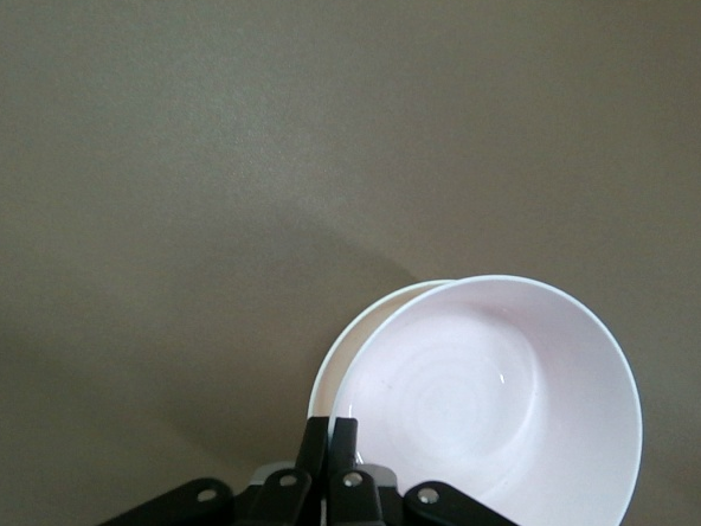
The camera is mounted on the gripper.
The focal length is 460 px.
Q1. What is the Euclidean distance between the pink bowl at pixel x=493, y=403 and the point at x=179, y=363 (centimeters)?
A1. 14.3 centimeters

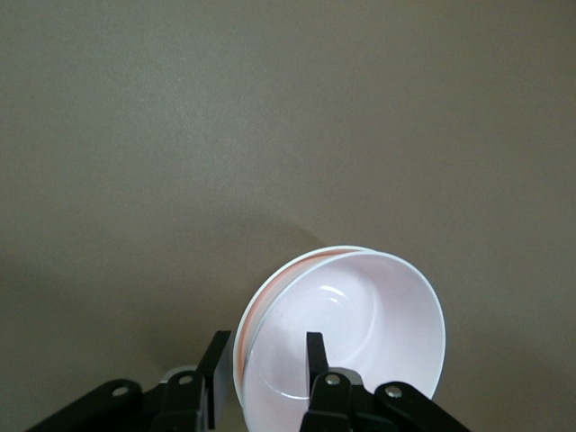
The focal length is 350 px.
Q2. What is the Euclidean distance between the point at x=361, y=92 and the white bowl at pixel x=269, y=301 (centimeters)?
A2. 15.0 centimeters

